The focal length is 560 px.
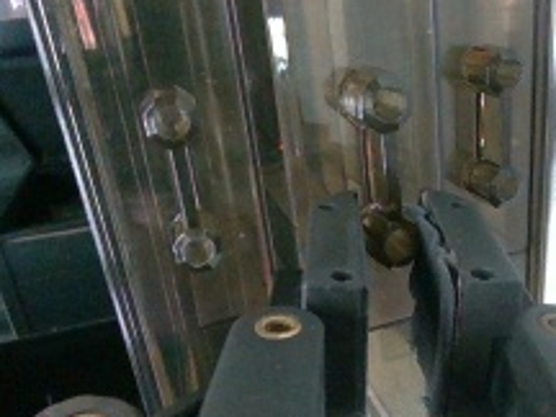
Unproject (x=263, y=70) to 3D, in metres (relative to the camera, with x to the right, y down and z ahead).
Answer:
(-0.002, -0.023, 0.095)

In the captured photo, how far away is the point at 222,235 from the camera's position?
0.101 m

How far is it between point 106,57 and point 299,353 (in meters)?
0.055

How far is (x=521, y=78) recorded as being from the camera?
12.1cm

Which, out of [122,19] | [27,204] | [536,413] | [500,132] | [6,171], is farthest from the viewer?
[6,171]

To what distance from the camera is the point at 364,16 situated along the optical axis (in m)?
0.096

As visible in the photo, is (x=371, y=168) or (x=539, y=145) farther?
(x=539, y=145)

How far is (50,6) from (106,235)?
0.119 ft

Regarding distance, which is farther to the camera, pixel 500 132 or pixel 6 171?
pixel 6 171

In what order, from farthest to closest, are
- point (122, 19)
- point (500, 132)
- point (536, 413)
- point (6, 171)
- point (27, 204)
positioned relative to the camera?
point (6, 171)
point (27, 204)
point (500, 132)
point (122, 19)
point (536, 413)

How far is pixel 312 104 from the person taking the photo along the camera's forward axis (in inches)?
3.87

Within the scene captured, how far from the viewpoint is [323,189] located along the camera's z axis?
0.104m

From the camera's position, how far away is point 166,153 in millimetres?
95

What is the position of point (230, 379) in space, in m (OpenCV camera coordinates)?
(-0.005, 0.019, 0.062)

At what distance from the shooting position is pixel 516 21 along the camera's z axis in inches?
4.64

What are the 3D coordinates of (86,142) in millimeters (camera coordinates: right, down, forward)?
(-30, -10, 92)

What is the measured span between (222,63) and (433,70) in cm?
3.9

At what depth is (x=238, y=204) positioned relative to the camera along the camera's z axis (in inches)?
3.95

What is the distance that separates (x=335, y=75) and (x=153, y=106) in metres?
0.031

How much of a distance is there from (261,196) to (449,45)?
45 mm

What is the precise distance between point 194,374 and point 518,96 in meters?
0.092

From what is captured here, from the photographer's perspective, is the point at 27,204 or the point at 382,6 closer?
the point at 382,6

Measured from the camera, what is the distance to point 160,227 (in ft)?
0.324
